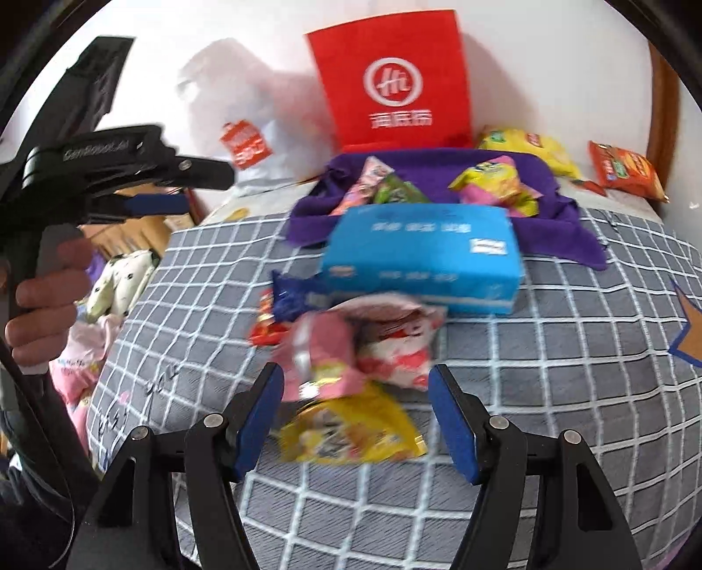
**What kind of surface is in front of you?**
A grey cloth with white grid lines

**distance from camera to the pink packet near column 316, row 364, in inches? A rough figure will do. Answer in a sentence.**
The range from the camera to the pink packet near column 316, row 364 is 6 inches.

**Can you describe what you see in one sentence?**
My gripper is over a checked cloth with a pile of colourful packets, a blue box and a purple container behind them, and a red bag and a white plastic bag at the back, while a hand holds a black device on the left.

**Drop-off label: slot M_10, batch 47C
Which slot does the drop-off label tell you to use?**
M_10

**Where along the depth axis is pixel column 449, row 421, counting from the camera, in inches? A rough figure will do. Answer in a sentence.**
The distance between the camera and pixel column 449, row 421 comes out to 3 inches.

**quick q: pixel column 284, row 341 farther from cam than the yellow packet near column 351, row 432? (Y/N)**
Y

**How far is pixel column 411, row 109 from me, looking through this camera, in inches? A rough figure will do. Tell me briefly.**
Pixel column 411, row 109 is at a depth of 13 inches.

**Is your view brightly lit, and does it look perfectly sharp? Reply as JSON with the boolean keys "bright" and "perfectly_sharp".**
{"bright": true, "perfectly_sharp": false}

